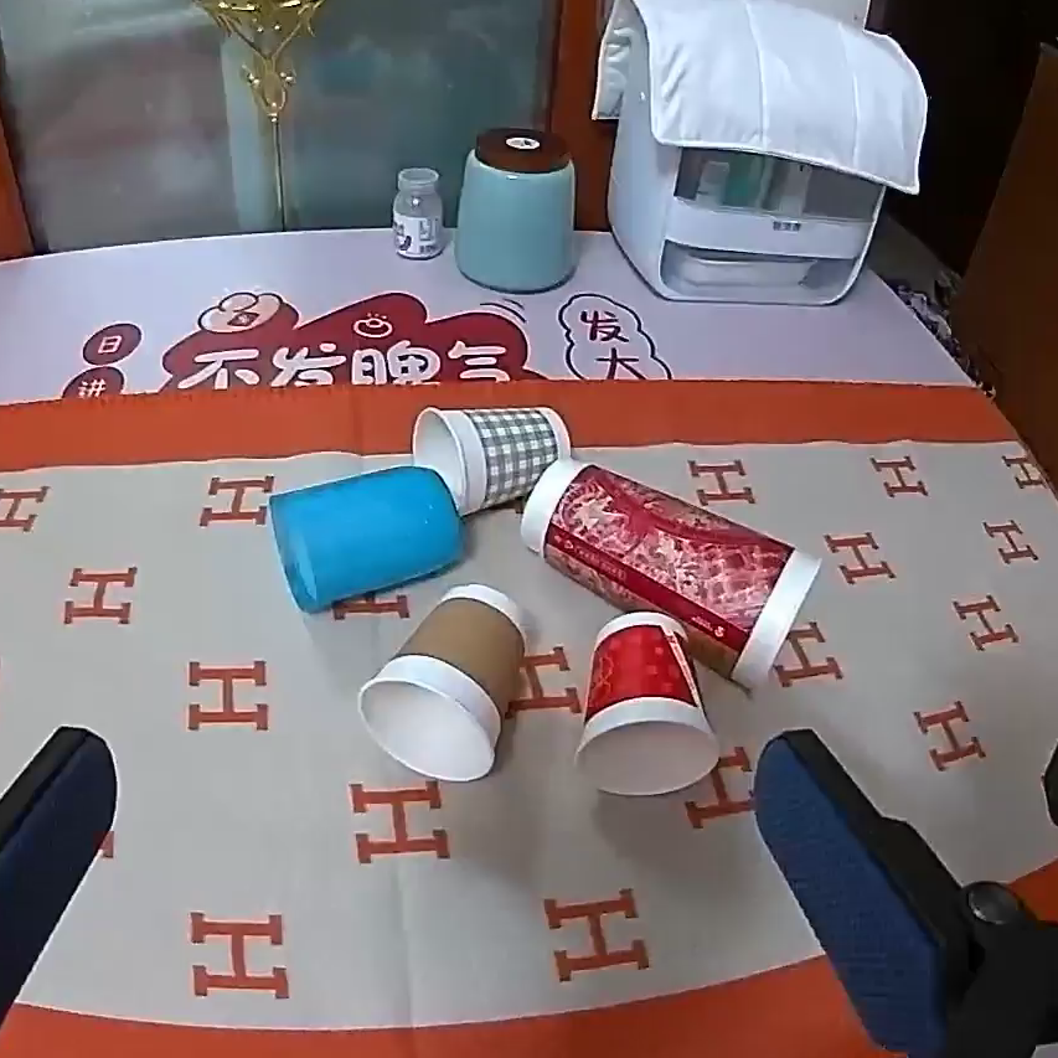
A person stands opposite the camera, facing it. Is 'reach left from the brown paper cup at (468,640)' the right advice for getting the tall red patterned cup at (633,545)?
Yes.
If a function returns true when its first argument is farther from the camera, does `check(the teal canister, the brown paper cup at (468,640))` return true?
Yes.
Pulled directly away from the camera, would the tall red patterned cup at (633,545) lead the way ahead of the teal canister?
No.
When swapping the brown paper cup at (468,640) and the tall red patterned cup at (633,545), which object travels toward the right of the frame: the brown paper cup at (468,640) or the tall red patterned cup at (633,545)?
The brown paper cup.
